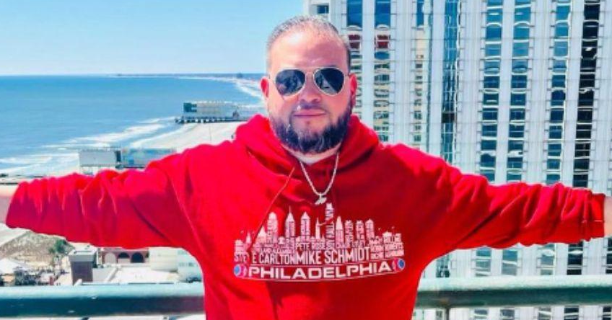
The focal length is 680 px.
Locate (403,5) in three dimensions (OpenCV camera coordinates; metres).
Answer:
(2.75, -4.36, 19.34)

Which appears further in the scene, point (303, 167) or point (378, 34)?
point (378, 34)

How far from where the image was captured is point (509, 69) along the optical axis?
19093 millimetres

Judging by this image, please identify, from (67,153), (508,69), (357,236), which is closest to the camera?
(357,236)

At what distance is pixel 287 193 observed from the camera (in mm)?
1646

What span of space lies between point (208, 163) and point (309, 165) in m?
0.25

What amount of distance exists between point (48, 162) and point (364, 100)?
34.1m

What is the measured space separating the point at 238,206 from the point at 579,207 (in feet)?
2.74

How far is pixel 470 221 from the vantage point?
1692mm

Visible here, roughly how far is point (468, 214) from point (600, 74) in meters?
19.0

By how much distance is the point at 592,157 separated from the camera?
1948cm

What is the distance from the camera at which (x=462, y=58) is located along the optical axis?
756 inches

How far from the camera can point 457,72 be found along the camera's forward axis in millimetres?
19301

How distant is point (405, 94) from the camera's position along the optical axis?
19755 millimetres

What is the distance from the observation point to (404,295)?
166cm

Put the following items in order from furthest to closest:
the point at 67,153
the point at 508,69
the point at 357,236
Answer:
1. the point at 67,153
2. the point at 508,69
3. the point at 357,236

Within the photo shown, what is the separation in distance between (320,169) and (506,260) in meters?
18.9

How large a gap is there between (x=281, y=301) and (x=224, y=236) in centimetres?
21

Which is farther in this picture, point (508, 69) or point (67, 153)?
point (67, 153)

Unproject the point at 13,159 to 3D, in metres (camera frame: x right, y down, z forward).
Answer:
(-21.10, -0.02, 49.19)

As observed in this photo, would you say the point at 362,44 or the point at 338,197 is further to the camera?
the point at 362,44

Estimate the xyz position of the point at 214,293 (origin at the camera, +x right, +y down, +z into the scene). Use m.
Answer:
(-0.22, 0.32, 1.65)

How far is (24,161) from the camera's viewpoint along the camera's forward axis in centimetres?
4857
